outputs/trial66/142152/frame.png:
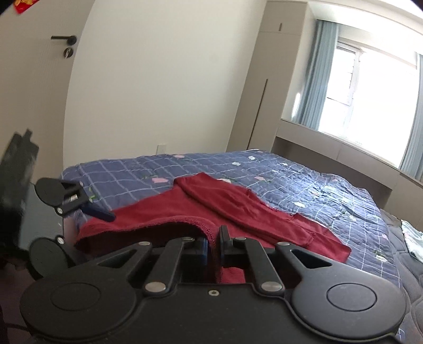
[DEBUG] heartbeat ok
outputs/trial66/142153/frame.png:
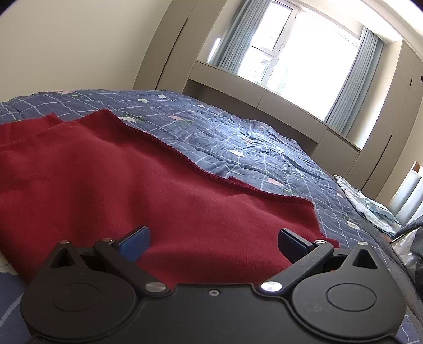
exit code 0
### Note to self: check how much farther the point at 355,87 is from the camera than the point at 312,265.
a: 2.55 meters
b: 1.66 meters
b

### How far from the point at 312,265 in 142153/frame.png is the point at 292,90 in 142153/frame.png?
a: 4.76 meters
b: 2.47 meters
b

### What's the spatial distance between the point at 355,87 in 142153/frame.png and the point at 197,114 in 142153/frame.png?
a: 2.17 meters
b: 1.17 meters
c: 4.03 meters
a

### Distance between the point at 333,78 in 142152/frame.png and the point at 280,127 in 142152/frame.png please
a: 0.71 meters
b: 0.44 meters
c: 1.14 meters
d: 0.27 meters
c

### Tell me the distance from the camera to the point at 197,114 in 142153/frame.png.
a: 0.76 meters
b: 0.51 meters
a

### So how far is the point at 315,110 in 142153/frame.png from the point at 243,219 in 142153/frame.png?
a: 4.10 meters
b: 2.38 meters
b

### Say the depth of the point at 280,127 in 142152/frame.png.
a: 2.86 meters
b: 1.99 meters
b

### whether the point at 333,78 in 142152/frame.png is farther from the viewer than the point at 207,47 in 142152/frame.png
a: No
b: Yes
b

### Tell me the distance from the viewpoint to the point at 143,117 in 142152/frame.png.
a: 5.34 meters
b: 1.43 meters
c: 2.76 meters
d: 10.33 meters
b

